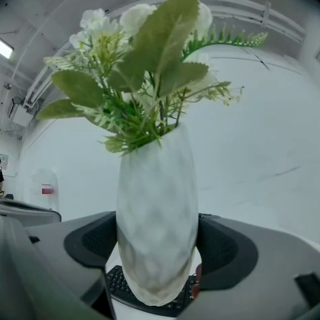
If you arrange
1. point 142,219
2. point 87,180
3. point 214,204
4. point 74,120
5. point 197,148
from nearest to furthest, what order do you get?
point 142,219, point 214,204, point 197,148, point 87,180, point 74,120

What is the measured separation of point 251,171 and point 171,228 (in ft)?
2.33

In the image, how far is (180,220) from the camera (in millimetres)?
64

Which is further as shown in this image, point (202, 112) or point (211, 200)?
point (202, 112)

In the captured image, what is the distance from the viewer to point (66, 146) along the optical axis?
3.314ft

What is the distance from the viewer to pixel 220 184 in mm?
540

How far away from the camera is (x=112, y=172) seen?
0.73m

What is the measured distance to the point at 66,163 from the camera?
0.94 m

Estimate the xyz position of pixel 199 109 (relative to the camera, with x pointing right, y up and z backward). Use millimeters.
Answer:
(290, 365, -687)

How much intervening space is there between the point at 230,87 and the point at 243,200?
2.881ft

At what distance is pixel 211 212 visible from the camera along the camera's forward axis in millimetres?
511

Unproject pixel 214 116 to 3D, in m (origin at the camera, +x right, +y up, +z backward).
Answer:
(0.380, 0.310, -0.650)

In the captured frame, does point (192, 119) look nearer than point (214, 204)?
No

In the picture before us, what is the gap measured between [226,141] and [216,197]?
355 mm

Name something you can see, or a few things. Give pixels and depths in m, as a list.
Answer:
- white vase [156, 228]: 0.061 m

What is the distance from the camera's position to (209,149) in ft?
1.98

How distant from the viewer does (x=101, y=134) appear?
85.7 centimetres

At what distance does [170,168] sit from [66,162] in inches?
55.03
